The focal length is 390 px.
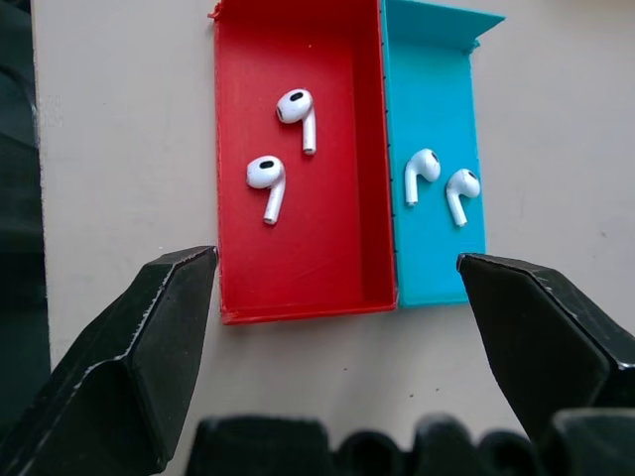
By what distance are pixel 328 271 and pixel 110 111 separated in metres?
0.122

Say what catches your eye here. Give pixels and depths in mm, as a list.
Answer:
- earbuds (265, 174): 175 mm

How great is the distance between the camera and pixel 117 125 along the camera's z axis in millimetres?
172

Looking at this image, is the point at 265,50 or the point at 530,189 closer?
the point at 265,50

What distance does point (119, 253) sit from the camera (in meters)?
0.166

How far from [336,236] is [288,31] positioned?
10.5 cm

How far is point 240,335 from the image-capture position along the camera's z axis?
0.175 meters

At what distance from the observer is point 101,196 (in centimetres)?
16.7

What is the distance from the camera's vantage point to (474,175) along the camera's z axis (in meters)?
0.207

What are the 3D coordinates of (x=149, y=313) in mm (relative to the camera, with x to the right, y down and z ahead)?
(-27, 13, 64)

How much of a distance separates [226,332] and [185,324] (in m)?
0.101

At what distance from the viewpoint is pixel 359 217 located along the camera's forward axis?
0.641 ft

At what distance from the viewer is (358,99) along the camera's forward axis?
0.652 feet

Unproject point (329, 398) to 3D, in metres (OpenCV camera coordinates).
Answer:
(0.008, 0.076, 0.183)

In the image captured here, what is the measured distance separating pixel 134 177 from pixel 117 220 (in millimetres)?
21

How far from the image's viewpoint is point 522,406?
0.078 meters

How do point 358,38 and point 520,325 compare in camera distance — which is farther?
point 358,38

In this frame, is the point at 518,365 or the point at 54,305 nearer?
the point at 518,365
